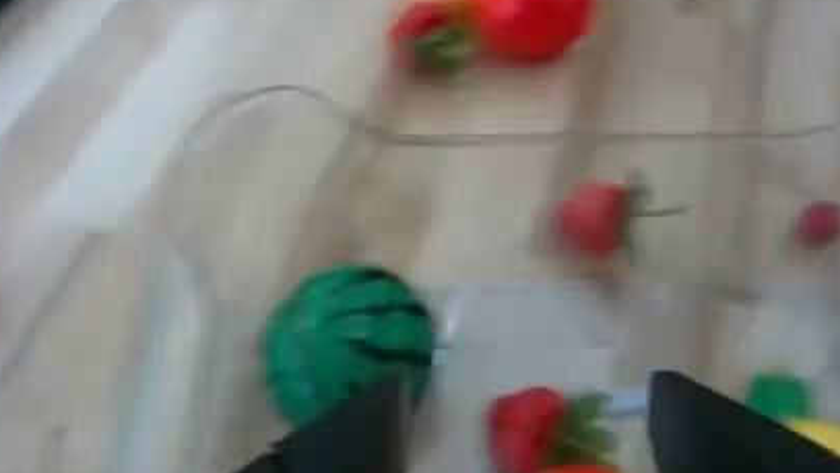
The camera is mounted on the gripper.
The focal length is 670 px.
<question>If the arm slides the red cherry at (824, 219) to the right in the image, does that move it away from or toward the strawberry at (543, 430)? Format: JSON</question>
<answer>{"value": "away from"}</answer>
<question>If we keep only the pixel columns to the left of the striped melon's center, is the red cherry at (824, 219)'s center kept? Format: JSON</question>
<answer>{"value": "no"}</answer>
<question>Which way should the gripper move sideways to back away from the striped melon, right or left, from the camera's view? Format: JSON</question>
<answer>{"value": "right"}</answer>
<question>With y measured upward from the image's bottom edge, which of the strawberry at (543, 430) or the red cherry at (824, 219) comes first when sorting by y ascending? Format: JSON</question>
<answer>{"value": "the strawberry"}</answer>
